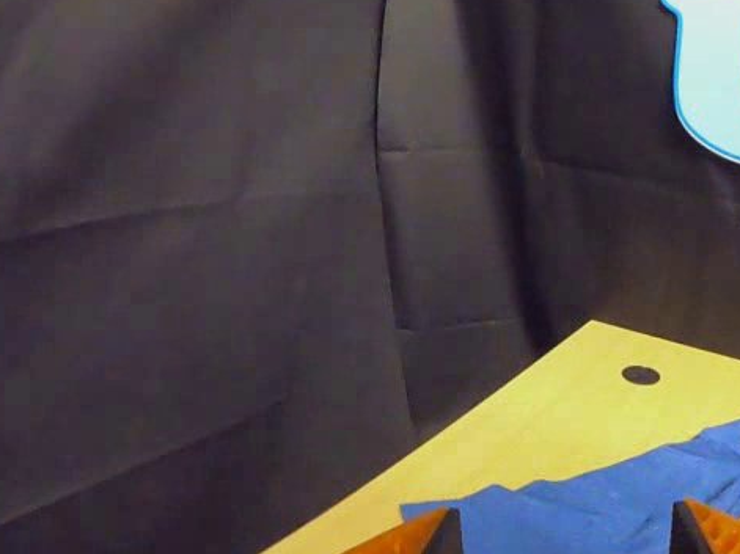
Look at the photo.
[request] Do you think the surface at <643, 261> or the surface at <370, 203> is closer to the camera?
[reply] The surface at <643, 261>.
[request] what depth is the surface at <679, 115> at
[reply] 0.544m.
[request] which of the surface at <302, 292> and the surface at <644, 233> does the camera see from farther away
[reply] The surface at <302, 292>.
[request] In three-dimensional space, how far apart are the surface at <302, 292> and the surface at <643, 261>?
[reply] 0.513m.
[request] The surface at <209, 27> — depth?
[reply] 0.622m.
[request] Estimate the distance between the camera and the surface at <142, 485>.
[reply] 0.666m.
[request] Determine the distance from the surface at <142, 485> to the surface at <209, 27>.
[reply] 0.741m.
